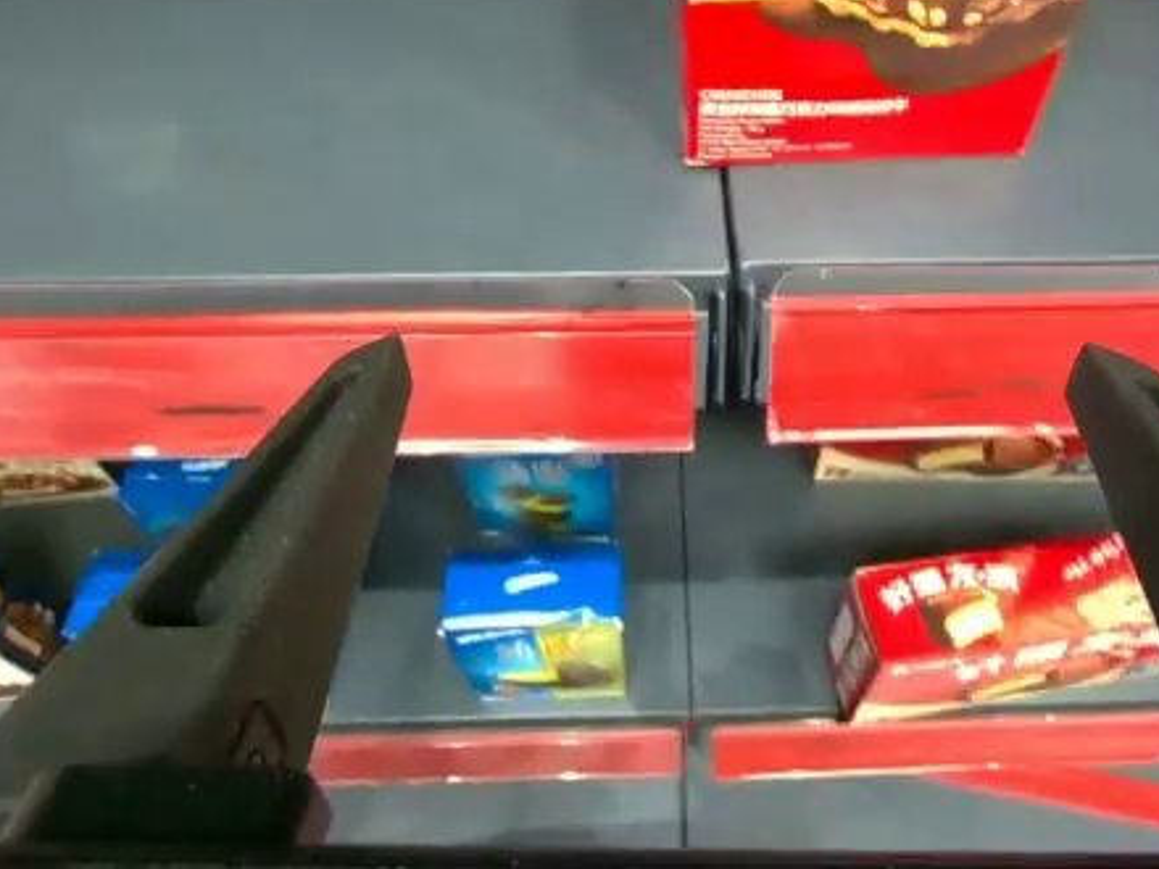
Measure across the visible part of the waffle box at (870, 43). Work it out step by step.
True size ≈ 9.4 cm
Opposite edges: (686, 43), (1065, 43)
Apparent size = 1065 − 686 = 379 px
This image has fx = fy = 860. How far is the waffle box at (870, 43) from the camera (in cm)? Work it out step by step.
Distance from the camera = focal length × true size ÷ apparent size = 860 × 9.4 ÷ 379 = 21.3 cm
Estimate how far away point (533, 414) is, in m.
0.227
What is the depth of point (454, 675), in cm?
57.1
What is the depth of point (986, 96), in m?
0.222
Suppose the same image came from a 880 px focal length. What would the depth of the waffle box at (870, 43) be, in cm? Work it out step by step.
Distance from the camera = focal length × true size ÷ apparent size = 880 × 9.4 ÷ 379 = 21.8 cm
